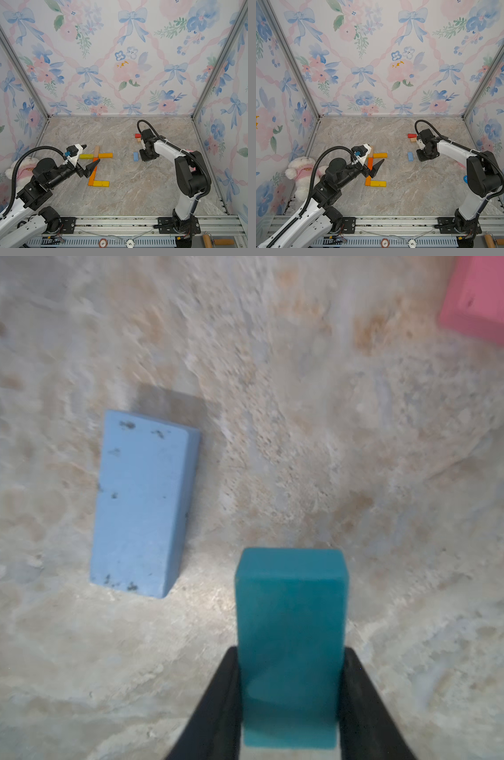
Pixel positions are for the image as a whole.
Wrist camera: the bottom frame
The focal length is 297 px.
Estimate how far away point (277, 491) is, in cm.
11.4
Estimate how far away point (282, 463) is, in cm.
11.2
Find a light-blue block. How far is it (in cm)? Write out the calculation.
Pixel: (142, 505)
Opposite edges: (128, 592), (154, 419)
Size in the image = sqrt((154 - 128)^2 + (592 - 419)^2) = 175 px
Physical size: about 5.8 cm
Distance from the camera = focal length * physical size / size in the image = 297 * 5.8 / 175 = 9.8 cm
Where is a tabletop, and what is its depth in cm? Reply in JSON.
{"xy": [485, 551], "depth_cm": 12.0}
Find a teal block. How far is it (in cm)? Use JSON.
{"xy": [292, 596], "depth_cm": 7.6}
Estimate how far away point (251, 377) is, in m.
0.106
